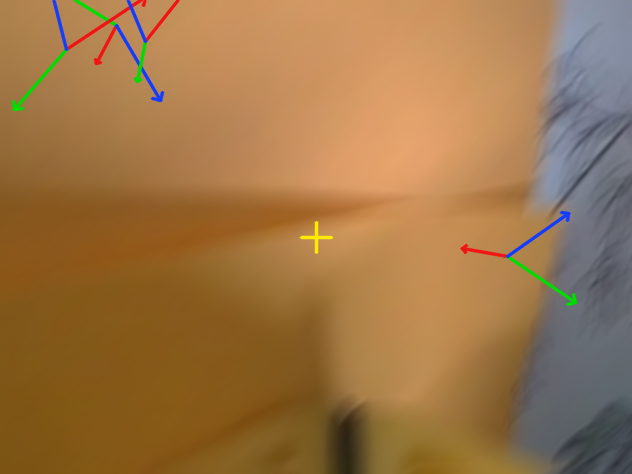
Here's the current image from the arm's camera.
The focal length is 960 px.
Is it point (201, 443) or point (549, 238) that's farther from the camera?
point (549, 238)
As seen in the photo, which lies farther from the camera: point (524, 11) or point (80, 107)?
point (524, 11)
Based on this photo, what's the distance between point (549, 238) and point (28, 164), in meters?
0.072
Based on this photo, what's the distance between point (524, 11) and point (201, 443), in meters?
0.059
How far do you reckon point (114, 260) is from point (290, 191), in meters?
0.018
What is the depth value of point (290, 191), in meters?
0.088
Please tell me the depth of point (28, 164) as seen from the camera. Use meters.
0.070
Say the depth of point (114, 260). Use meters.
0.077
